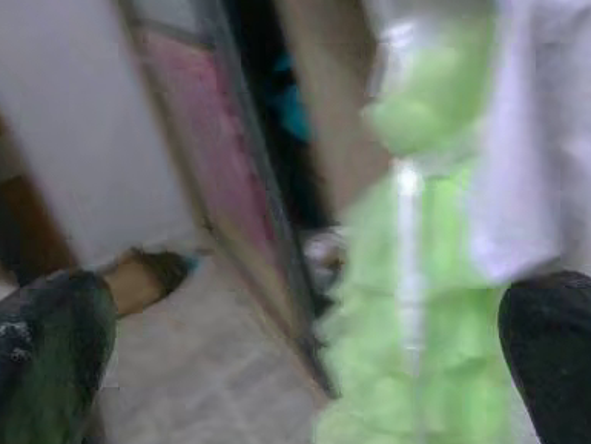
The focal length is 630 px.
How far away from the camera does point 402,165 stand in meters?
0.64

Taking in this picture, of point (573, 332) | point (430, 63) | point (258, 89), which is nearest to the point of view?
point (573, 332)

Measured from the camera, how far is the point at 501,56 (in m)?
0.46

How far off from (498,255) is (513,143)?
80 mm

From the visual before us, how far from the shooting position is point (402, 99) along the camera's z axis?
0.61 m

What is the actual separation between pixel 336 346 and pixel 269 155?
30.6cm

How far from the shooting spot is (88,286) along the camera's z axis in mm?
93

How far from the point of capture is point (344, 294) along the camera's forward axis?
0.74 metres

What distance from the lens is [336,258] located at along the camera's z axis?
101.0cm

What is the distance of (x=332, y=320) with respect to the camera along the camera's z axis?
31.38 inches

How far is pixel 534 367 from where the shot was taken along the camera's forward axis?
0.300 ft

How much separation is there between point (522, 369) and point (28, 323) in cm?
7.1

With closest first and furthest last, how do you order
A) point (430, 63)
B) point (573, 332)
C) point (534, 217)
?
1. point (573, 332)
2. point (534, 217)
3. point (430, 63)

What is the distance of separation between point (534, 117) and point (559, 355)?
40.1 centimetres

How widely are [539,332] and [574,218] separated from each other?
410mm

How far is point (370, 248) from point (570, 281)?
23.48 inches

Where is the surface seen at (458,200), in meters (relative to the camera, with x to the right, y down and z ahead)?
(0.160, -0.020, 0.628)

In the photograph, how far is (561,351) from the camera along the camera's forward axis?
0.273 ft

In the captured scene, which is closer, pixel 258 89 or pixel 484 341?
pixel 484 341

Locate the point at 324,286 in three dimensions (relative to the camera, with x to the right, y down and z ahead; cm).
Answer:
(4.7, 10.7, 102.1)

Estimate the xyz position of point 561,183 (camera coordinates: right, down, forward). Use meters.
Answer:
(0.190, -0.027, 0.458)

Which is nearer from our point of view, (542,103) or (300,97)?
(542,103)

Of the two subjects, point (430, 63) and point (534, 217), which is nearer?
point (534, 217)
